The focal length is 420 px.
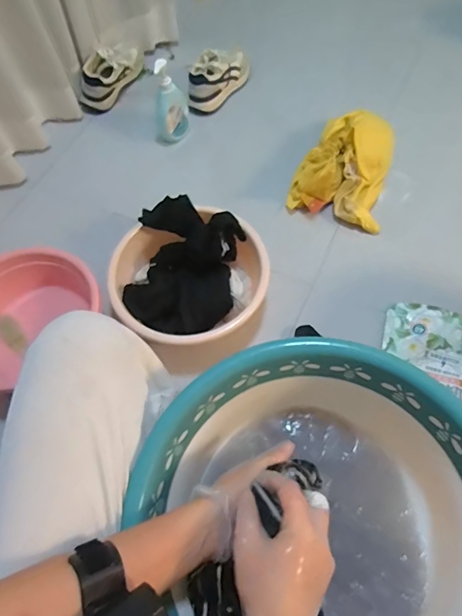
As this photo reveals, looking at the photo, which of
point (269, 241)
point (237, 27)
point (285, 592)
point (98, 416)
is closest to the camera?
point (285, 592)

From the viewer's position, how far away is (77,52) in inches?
46.15

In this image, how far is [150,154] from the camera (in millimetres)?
1133

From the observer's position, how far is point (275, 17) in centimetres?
183.3

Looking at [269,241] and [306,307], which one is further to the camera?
[269,241]

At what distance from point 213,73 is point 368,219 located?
2.007ft

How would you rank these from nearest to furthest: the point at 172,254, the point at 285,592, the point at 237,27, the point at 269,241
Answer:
the point at 285,592
the point at 172,254
the point at 269,241
the point at 237,27

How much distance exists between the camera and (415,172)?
2.097m

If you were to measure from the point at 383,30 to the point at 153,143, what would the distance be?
1325mm

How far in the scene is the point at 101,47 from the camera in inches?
47.88

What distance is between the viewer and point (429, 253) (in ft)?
6.964

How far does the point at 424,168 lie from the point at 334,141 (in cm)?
126.6

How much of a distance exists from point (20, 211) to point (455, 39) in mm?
1834

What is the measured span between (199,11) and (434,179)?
130.2cm

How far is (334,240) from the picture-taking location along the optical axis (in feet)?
3.260

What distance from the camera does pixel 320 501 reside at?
1.266 ft

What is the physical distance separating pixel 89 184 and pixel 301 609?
107.6 cm

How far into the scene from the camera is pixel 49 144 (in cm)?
117.7

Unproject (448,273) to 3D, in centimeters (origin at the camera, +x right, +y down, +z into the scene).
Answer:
(106.1, -16.8, 205.2)

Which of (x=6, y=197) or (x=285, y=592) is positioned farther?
(x=6, y=197)

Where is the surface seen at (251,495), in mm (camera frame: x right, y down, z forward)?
(19, 175, 391)

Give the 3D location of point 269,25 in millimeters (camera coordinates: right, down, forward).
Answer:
(169, -1248, 1847)
